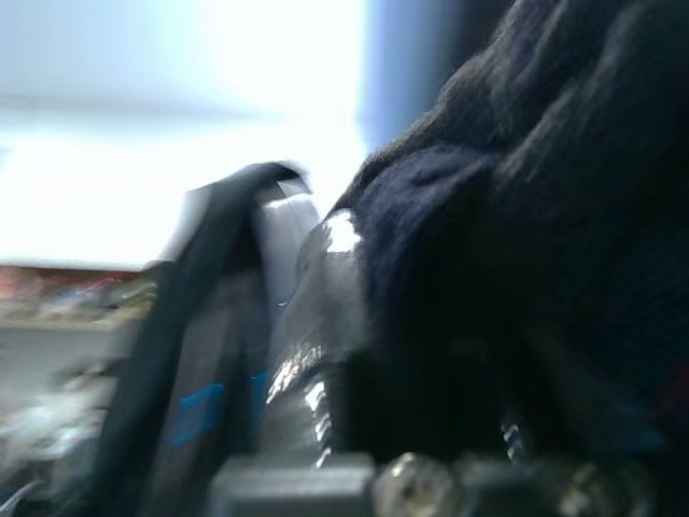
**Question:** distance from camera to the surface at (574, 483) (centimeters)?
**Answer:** 6.1

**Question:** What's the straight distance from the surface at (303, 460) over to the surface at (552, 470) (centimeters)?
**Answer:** 3.6

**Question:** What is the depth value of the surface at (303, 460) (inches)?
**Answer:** 2.5

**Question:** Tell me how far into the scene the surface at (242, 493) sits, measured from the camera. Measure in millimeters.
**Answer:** 57

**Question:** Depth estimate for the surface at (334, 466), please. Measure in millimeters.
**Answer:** 62

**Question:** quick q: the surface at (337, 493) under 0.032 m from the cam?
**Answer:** No

